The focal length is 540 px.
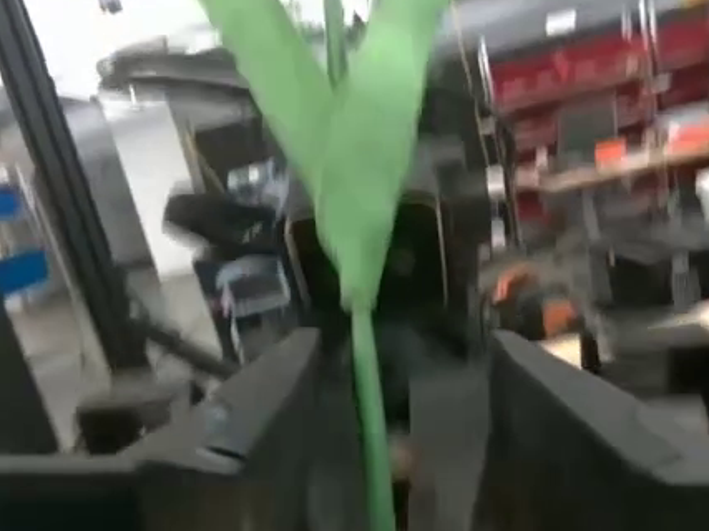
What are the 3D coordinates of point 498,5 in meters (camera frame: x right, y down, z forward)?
(1.151, -2.073, 4.214)

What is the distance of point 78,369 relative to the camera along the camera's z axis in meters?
4.110

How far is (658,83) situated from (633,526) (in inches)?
188.35

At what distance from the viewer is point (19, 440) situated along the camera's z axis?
8.628 ft

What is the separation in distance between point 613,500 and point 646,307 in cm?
233.5

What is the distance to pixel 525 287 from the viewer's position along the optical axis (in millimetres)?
1844

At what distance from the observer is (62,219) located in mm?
545

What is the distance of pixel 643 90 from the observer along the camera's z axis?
4.005 m

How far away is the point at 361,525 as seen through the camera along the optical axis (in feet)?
0.366

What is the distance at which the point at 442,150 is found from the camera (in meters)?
0.154

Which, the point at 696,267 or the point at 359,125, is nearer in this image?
the point at 359,125

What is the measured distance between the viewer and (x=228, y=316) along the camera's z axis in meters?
2.789

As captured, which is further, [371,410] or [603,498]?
[371,410]

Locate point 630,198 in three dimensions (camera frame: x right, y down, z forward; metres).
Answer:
(1.863, -0.455, 3.589)

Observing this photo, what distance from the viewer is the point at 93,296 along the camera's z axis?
1.854 ft

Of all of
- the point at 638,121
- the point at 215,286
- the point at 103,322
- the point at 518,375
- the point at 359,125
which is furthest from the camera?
the point at 638,121

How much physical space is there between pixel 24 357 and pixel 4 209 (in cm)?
151.5

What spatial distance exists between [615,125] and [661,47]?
1.030m

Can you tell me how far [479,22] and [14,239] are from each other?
12.736ft

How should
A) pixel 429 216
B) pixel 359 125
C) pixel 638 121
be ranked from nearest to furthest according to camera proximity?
pixel 359 125 → pixel 429 216 → pixel 638 121

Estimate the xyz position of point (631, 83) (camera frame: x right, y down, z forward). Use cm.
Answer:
(210.9, -138.3, 401.6)

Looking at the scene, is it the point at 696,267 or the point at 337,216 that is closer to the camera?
the point at 337,216

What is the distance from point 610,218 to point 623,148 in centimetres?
63.5
